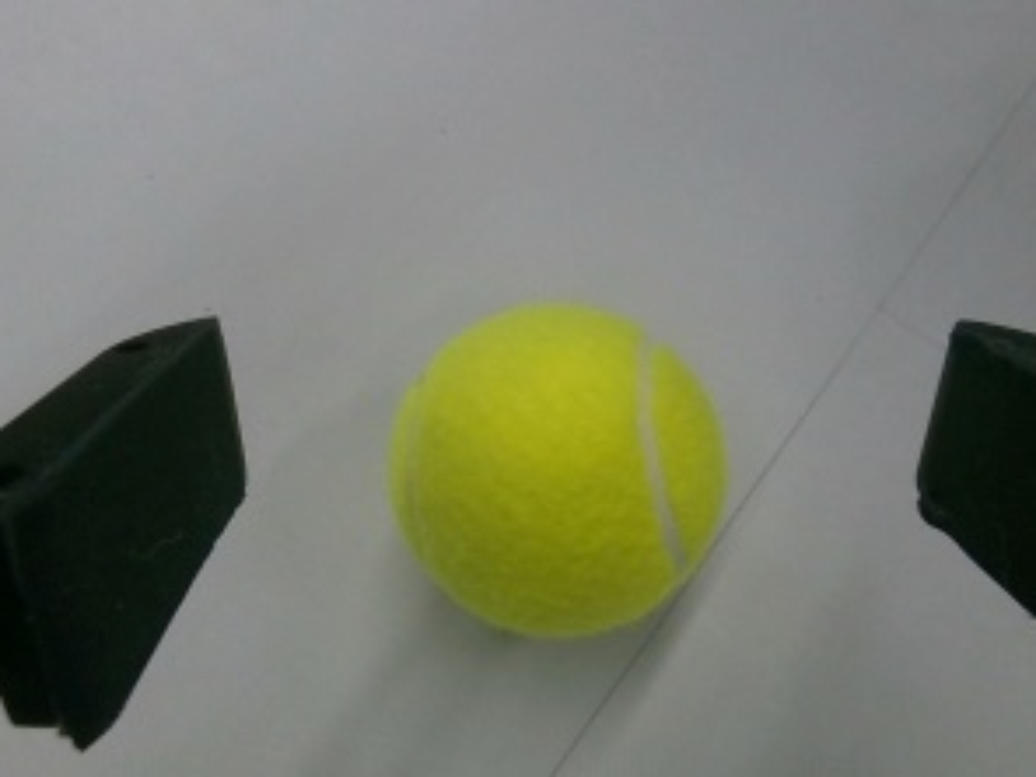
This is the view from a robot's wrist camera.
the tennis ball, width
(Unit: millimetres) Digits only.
61

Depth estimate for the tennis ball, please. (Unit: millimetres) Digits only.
125

